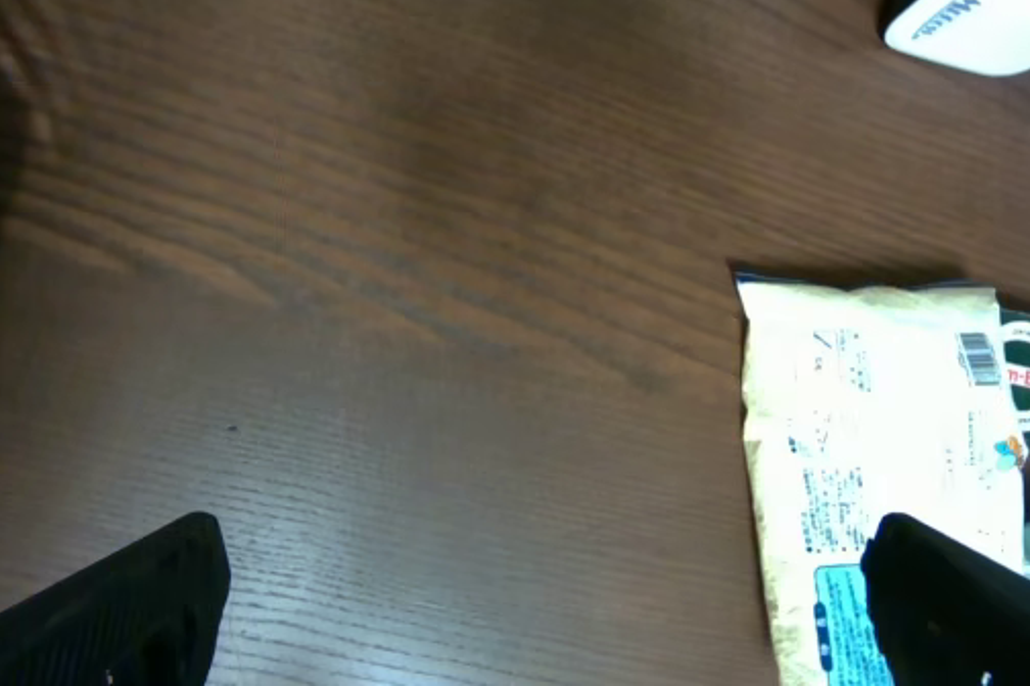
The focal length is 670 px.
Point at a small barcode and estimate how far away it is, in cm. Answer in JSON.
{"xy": [977, 350], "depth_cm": 29.8}
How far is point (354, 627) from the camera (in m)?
0.288
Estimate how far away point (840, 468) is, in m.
0.302
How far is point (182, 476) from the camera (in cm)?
27.5
